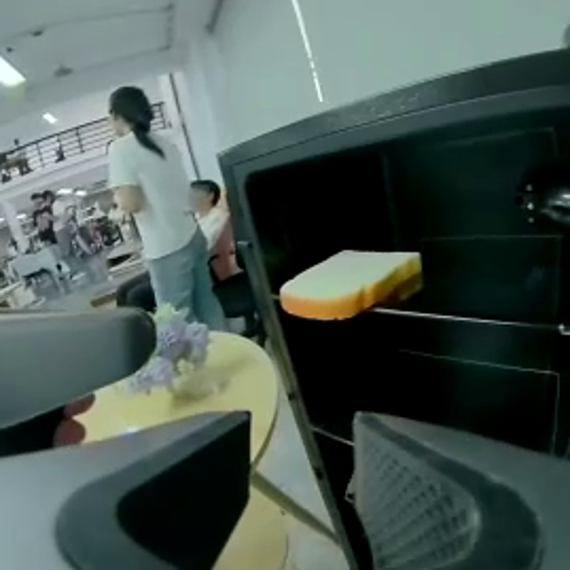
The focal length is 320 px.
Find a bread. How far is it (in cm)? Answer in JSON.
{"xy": [354, 285], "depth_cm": 29.0}
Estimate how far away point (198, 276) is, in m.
1.514
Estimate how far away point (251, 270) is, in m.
0.386
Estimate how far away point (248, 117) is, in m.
2.538
